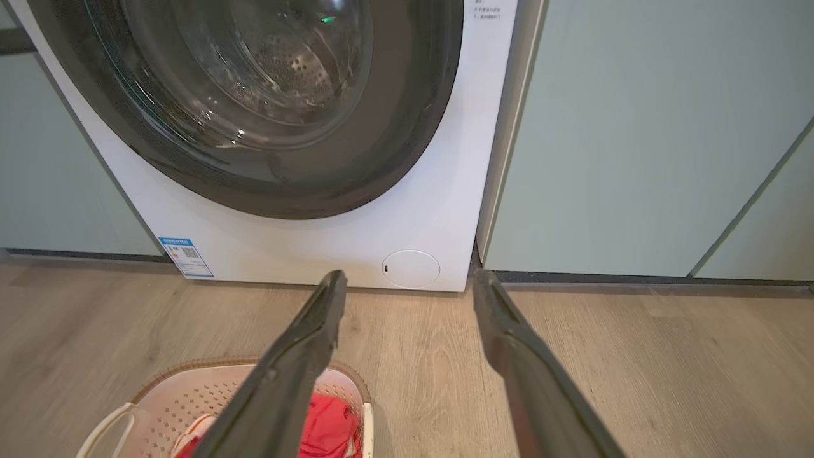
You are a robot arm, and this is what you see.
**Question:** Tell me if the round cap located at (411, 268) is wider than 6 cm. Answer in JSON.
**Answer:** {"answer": true}

